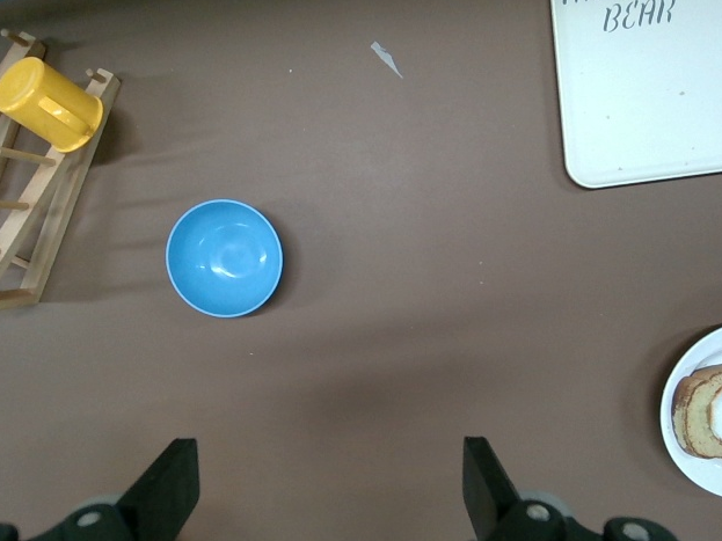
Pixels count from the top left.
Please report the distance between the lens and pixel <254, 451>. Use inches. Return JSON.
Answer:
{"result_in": 22.9}
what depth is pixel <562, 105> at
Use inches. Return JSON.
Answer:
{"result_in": 21.1}
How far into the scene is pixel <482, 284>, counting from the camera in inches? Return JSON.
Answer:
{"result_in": 21.9}
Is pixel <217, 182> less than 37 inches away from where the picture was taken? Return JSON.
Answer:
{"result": true}
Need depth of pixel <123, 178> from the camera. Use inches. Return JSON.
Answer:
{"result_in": 22.1}
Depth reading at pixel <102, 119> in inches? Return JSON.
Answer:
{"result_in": 19.7}
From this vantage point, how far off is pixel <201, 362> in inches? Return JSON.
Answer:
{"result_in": 22.7}
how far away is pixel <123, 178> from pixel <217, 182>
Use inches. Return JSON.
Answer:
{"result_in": 4.7}
